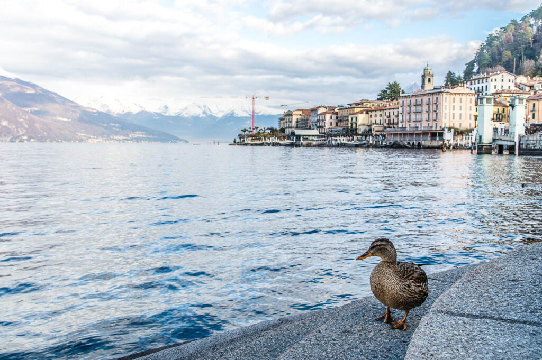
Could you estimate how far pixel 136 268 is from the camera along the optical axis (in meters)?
10.5

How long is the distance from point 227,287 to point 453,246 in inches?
261

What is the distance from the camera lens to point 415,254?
1119 cm

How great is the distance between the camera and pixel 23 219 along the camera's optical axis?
17250 millimetres

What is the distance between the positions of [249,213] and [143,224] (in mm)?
4325

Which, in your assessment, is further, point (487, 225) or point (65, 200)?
point (65, 200)

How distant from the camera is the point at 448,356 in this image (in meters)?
3.45

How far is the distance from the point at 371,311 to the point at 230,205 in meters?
15.6

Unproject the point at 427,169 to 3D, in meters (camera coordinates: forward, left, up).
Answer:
(43.84, -15.49, 1.00)

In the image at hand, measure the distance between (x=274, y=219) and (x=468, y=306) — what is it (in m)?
12.6

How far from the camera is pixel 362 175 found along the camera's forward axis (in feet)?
127

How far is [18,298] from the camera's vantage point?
28.2ft

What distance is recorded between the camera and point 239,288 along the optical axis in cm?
895

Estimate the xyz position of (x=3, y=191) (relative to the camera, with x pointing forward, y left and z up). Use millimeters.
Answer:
(26328, 15911, -692)

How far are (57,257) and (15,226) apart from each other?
218 inches

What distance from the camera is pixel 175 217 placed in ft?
58.5

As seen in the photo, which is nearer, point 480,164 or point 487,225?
point 487,225

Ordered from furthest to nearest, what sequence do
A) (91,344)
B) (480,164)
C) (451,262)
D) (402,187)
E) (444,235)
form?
(480,164) > (402,187) > (444,235) > (451,262) > (91,344)

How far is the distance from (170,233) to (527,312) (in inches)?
465

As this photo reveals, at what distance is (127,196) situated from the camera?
24.5 m

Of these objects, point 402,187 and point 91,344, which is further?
point 402,187

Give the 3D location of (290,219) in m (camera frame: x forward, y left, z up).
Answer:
(16.84, -0.76, -1.51)

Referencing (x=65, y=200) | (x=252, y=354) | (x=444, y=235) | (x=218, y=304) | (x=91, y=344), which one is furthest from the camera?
(x=65, y=200)
